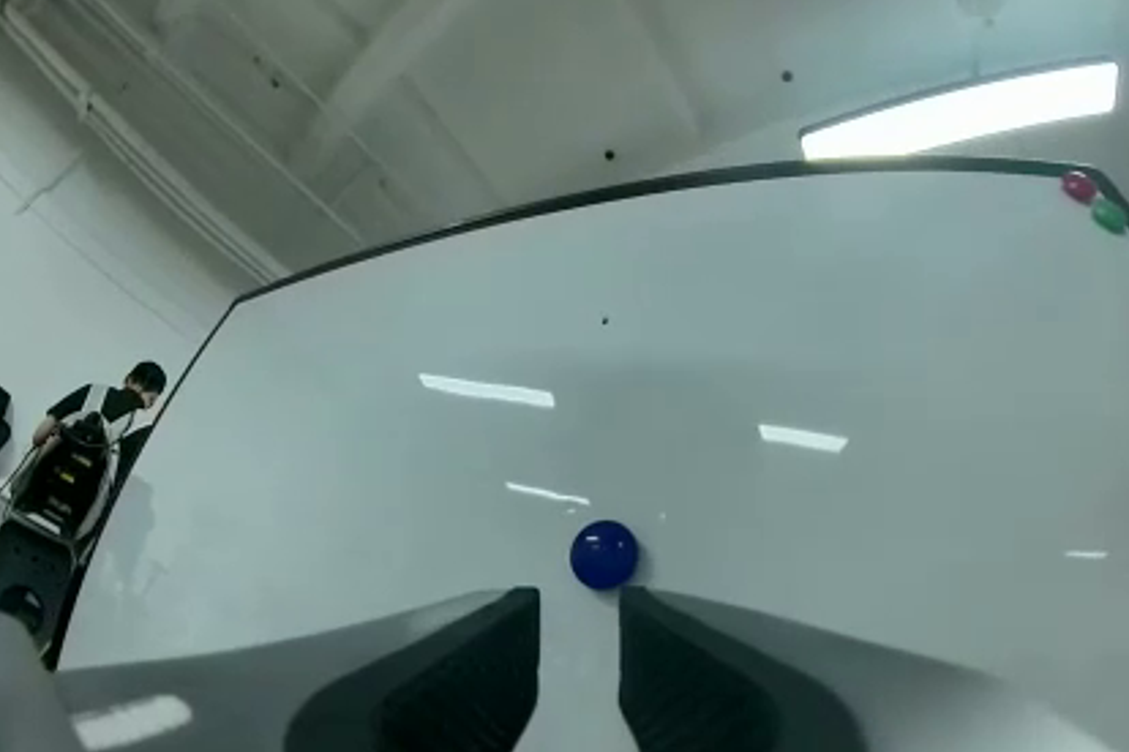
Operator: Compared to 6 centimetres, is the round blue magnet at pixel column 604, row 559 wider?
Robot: no
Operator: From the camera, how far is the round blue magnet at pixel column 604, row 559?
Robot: Estimated at 6.4 inches.
